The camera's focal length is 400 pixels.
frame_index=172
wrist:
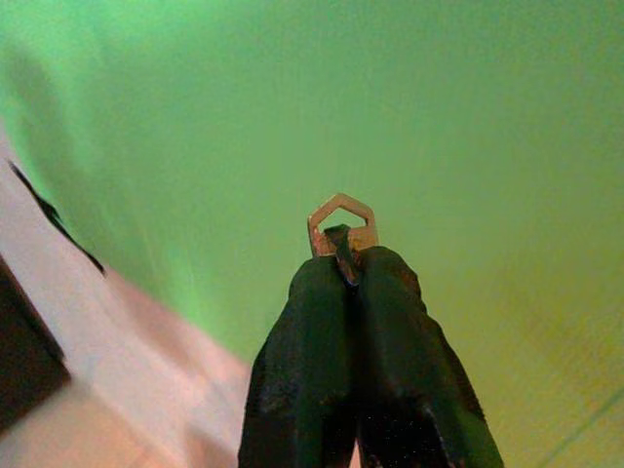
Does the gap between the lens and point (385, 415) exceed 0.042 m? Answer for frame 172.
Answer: Yes
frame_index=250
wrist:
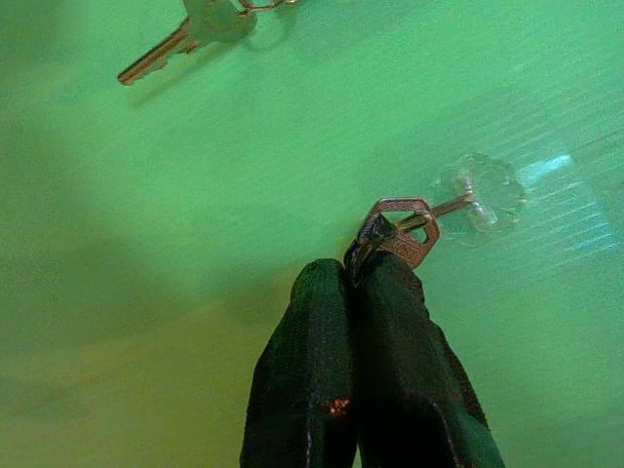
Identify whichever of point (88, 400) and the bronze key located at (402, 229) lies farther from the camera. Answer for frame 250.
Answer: Point (88, 400) is more distant.
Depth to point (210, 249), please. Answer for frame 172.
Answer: Point (210, 249) sits about 0.259 m away.
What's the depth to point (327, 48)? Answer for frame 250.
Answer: 0.126 m from the camera.
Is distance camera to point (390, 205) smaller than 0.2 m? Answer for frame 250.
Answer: Yes
